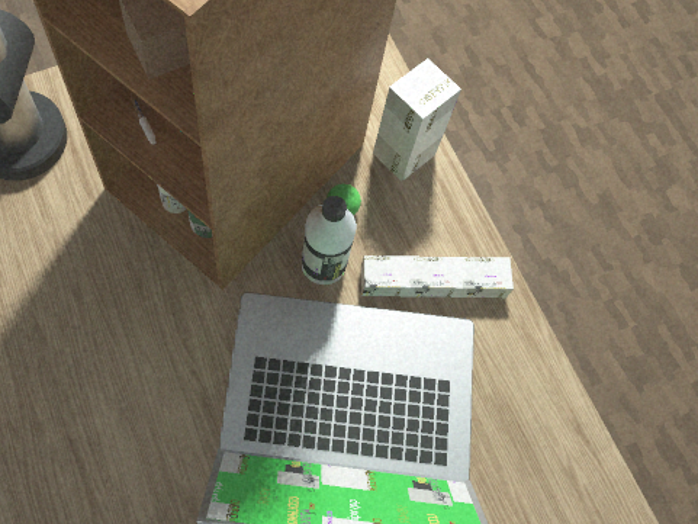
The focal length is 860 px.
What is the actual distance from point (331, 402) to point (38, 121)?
57.7 centimetres

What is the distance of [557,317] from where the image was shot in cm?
222.9

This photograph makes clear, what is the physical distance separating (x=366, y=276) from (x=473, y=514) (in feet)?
1.10

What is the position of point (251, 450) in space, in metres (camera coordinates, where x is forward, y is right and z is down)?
(1.114, -0.126, 0.242)

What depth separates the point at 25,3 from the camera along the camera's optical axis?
2.42m

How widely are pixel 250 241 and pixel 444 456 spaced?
37.7 centimetres

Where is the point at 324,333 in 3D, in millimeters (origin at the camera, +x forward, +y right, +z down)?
(1179, -34, 97)

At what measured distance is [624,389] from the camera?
2.18m

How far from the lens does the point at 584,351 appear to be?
220.2 cm

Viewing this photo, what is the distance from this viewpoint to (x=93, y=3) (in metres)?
0.86

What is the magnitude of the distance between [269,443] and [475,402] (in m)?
0.28

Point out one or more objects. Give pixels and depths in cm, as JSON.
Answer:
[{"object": "laptop", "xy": [350, 431], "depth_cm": 113.4}, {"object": "box", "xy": [436, 276], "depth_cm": 119.6}]

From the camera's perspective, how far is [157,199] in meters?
1.23

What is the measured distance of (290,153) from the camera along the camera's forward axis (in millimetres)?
1040

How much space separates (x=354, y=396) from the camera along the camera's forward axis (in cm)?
115.2
